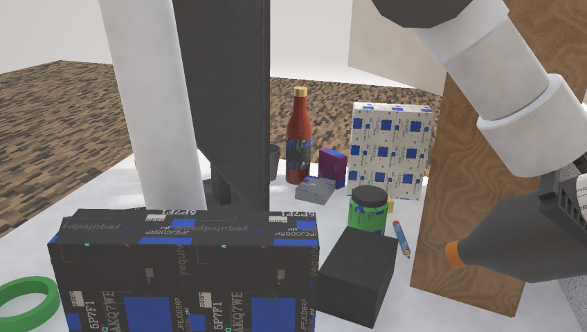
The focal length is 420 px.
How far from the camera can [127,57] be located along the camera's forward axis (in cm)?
39.1

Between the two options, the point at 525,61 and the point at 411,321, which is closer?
the point at 525,61

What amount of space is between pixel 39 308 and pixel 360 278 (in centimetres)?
45.7

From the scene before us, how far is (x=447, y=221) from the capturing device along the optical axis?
2.054ft

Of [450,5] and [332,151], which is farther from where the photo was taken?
[332,151]

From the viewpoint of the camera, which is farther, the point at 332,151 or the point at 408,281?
the point at 332,151

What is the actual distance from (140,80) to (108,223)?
14.1 cm

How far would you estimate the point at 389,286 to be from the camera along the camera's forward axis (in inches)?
27.39

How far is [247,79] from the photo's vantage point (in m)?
0.614

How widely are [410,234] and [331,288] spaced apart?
11.48 inches

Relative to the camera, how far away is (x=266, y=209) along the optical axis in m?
0.645

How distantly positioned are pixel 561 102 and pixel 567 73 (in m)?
0.208

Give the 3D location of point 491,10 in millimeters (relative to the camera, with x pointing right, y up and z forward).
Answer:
(150, 118, 320)

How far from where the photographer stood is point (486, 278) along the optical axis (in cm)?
63.2

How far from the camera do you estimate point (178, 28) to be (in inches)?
36.01

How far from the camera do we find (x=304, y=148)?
98.7 centimetres

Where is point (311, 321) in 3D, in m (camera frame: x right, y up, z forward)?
(0.015, -0.125, 0.341)

